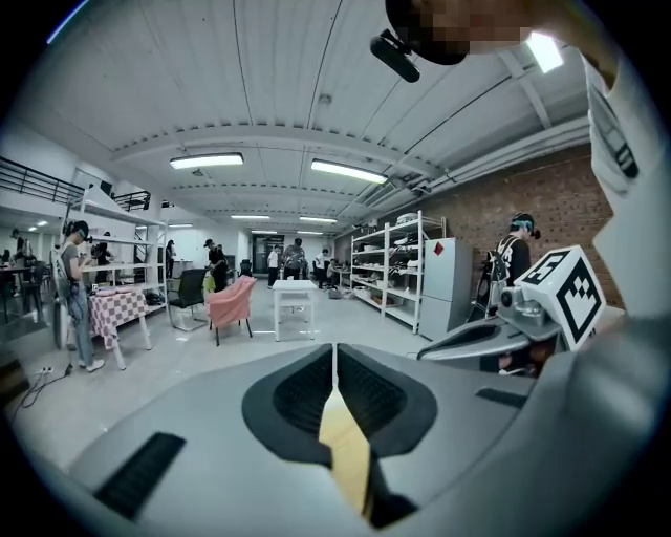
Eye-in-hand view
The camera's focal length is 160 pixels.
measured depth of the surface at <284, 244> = 216.1 in
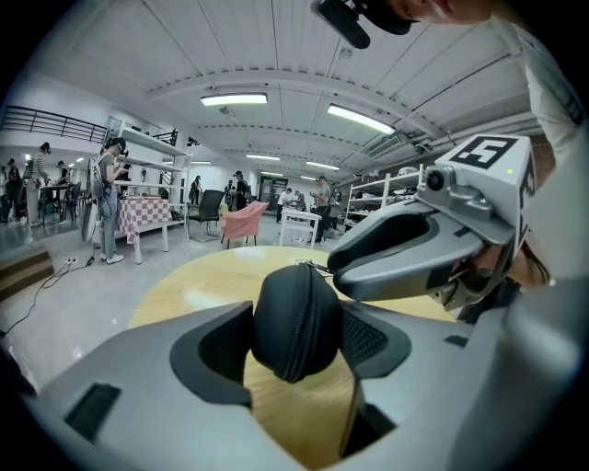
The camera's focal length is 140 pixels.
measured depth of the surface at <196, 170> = 194.2 in
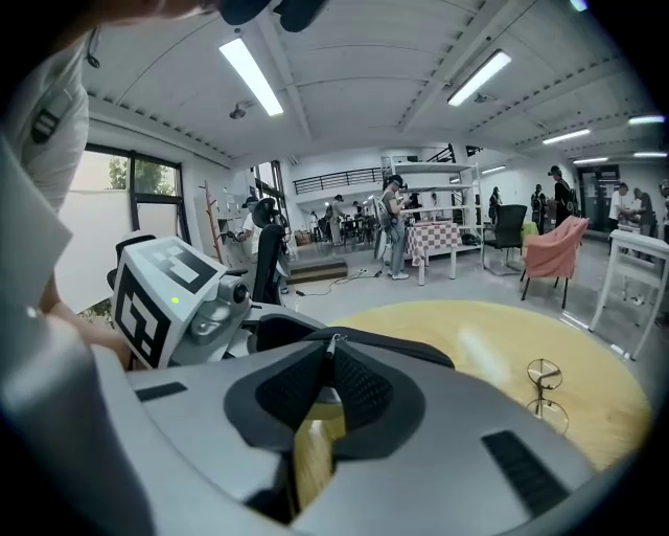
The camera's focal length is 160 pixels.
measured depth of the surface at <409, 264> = 111.3 in
